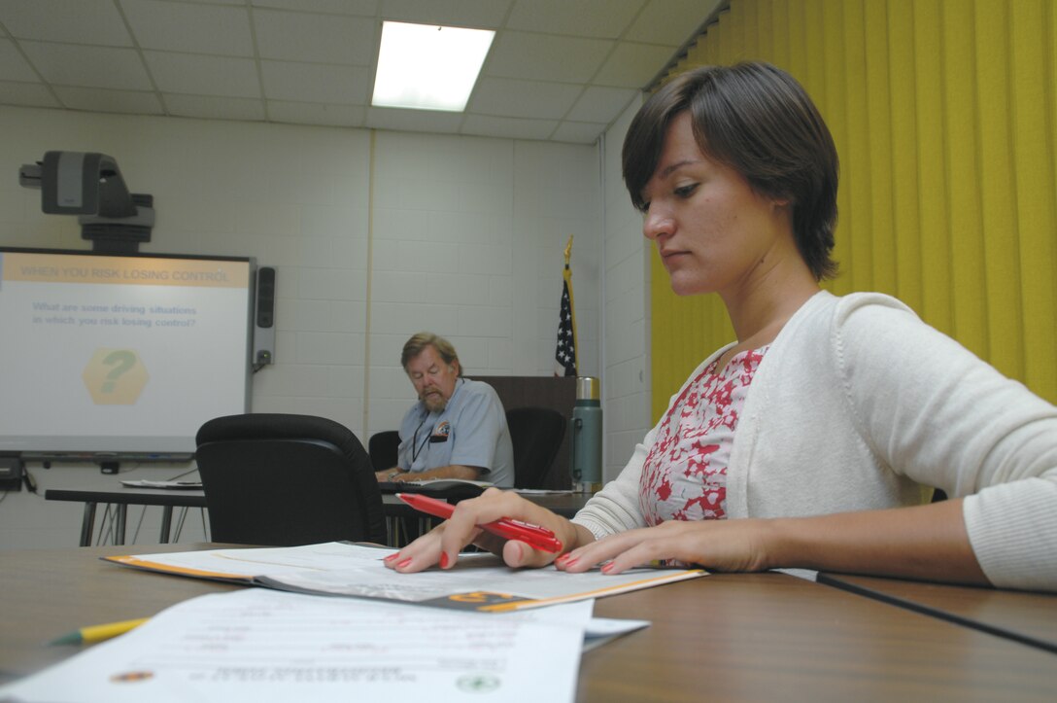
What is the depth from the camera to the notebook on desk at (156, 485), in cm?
262.7
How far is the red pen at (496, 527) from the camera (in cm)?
79.5
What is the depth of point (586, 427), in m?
2.70
